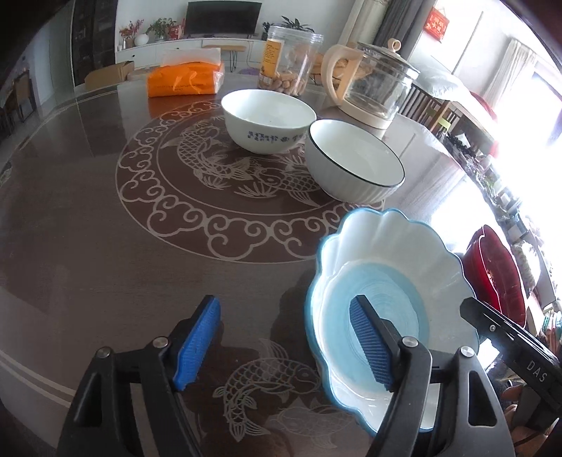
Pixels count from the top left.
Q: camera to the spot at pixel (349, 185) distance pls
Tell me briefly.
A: The spot at pixel (349, 185) is at a depth of 0.177m.
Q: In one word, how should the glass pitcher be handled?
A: Gently
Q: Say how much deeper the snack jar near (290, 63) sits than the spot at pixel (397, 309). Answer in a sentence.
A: Along the optical axis, the snack jar near (290, 63) is offset behind the spot at pixel (397, 309) by 0.153m.
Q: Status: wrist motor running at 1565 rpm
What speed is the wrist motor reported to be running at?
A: The wrist motor is reported to be running at 1565 rpm.
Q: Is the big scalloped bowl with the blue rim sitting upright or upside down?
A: upright
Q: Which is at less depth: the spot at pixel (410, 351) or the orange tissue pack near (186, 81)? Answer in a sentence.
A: In this photo, of the spot at pixel (410, 351) and the orange tissue pack near (186, 81), the one closer to the camera is the spot at pixel (410, 351).
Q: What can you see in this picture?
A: A scalloped bowl with a blue rim, two small white bowls, an orange packet, a jar of snacks, a glass pitcher and a red container are on a dark patterned table, with black gripper fingers in front.
